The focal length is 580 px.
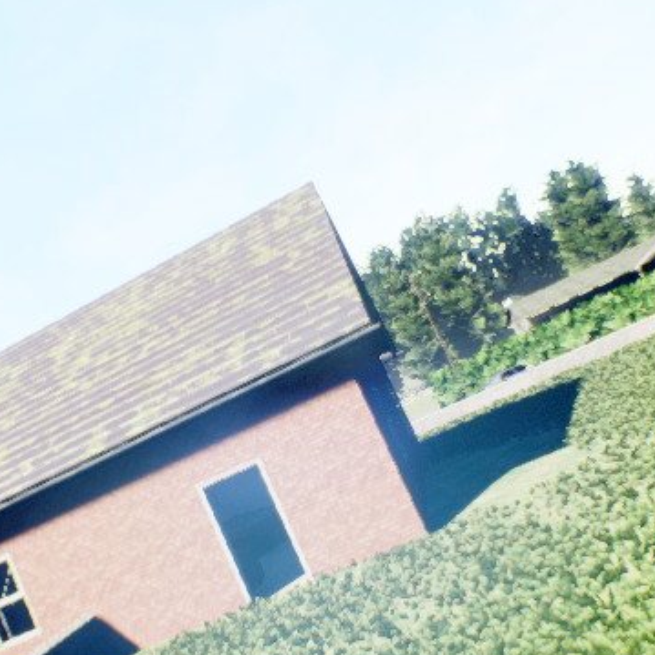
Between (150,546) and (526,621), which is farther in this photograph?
(150,546)

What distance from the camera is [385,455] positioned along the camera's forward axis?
919 centimetres

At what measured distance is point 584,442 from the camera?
10.3 metres

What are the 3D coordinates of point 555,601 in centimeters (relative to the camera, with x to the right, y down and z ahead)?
(200, 243, 504)

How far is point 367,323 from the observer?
9172mm

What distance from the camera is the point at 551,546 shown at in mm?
6163

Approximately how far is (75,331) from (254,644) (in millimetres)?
10182

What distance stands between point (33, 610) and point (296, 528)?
521cm

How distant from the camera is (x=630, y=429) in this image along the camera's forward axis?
32.0ft

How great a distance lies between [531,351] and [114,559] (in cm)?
4636

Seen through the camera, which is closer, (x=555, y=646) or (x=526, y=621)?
(x=555, y=646)

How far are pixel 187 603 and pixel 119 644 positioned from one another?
153 cm

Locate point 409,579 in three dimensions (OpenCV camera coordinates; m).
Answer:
(1.01, 3.15, 7.05)

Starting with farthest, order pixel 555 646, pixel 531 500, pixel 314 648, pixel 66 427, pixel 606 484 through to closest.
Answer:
pixel 66 427, pixel 531 500, pixel 606 484, pixel 314 648, pixel 555 646

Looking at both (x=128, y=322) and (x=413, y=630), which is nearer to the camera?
(x=413, y=630)

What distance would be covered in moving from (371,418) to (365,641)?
3.88 m

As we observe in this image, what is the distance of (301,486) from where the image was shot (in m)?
9.34

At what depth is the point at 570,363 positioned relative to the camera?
34998mm

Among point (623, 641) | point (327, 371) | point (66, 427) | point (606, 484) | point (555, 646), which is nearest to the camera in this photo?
point (623, 641)

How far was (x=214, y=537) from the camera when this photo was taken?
950 centimetres

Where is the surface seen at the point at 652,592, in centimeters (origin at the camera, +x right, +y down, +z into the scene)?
(247, 204, 442)

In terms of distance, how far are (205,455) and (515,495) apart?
5037 mm

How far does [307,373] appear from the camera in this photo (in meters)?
9.49
